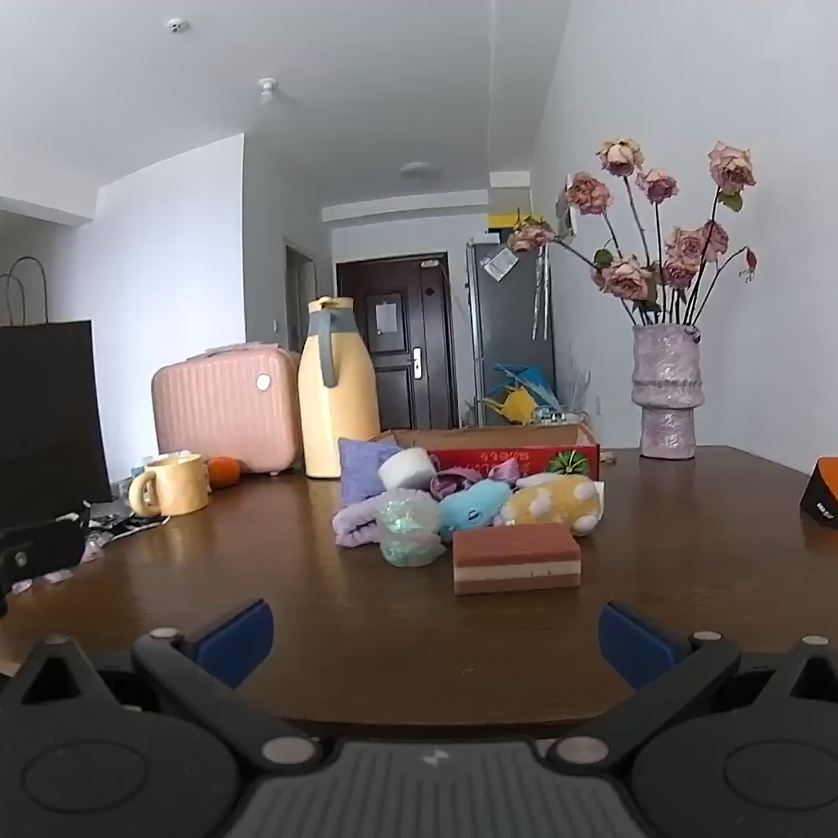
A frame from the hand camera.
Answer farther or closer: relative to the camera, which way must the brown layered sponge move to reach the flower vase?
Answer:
farther
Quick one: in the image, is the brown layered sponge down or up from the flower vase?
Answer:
down
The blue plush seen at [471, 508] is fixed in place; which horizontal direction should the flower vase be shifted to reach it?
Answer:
left
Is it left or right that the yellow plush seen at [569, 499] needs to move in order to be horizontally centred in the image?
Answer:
left
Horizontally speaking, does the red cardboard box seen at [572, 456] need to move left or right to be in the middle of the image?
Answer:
left
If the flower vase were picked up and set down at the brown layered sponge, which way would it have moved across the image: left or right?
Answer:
left
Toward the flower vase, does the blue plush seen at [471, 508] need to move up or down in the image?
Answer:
up
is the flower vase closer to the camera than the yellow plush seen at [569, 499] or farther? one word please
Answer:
farther
